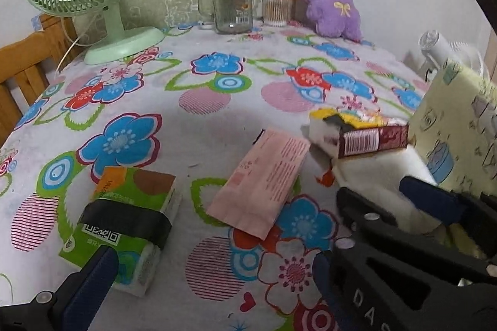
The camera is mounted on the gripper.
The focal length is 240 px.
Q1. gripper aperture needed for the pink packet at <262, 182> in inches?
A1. 1.5 in.

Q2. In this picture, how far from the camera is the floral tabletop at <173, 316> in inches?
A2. 4.2 in.

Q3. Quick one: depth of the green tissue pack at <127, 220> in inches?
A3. 4.6 in.

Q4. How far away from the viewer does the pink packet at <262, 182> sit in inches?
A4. 5.8 in.

